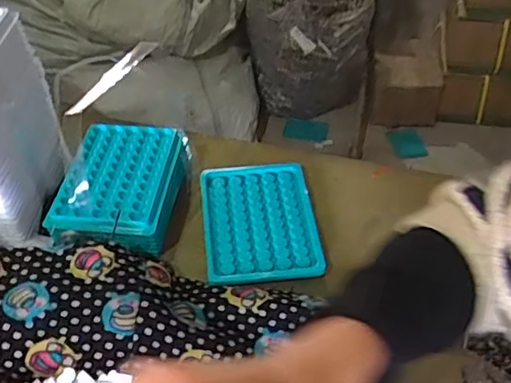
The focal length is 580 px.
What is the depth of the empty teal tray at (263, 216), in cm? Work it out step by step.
Edge pixels: (203, 230), (319, 230)
Real span ≈ 10.4 cm
Span in the image = 319 − 203 = 116 px
Distance = focal length × real span ÷ span in the image = 580 × 10.4 ÷ 116 = 52.0 cm
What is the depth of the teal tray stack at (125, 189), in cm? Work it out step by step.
Edge pixels: (43, 226), (184, 134)
Real span ≈ 15.1 cm
Span in the image = √((184 − 43)² + (226 − 134)²) = 168 px
Distance = focal length × real span ÷ span in the image = 580 × 15.1 ÷ 168 = 52.1 cm
